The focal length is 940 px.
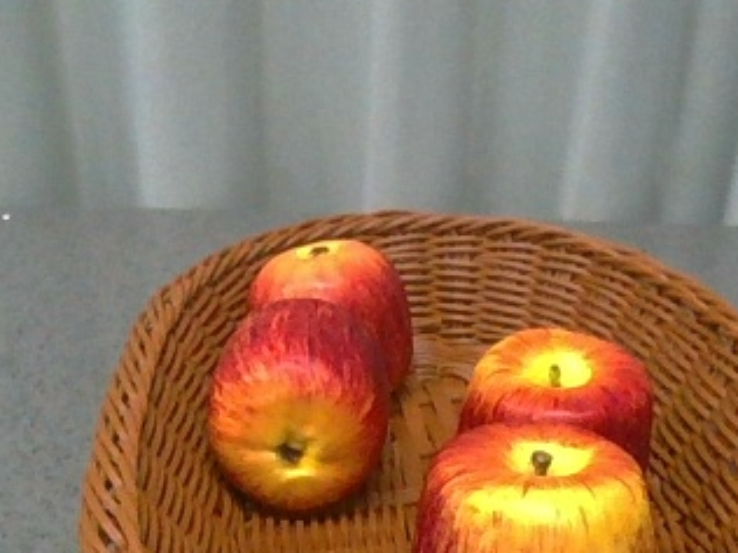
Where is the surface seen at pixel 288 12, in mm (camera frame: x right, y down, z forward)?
(-55, -179, 665)

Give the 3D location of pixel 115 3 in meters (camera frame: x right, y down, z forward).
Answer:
(-0.170, -0.181, 0.648)

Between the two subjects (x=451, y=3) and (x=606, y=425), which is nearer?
(x=606, y=425)

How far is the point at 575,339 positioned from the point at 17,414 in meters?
0.250

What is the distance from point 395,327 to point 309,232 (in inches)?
3.29

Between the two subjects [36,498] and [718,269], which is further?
[718,269]

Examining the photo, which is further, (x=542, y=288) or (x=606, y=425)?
(x=542, y=288)

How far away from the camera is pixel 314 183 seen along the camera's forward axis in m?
0.709

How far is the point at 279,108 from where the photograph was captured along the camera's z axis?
69.6 centimetres

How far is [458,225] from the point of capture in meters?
0.462

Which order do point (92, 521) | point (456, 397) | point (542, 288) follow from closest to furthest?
point (92, 521) → point (456, 397) → point (542, 288)

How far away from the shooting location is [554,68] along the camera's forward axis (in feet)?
2.176

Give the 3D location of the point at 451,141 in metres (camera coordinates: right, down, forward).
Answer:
(0.059, -0.095, 0.683)

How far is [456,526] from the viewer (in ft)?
0.829

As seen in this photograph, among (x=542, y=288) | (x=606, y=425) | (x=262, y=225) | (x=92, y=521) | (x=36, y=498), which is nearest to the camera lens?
(x=92, y=521)

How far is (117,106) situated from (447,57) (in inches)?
9.25

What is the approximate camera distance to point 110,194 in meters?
0.712

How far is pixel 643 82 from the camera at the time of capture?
25.87 inches

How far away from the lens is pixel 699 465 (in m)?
0.344

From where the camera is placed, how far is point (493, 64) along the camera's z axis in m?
0.677

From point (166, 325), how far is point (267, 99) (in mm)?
376

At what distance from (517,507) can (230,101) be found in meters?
0.486
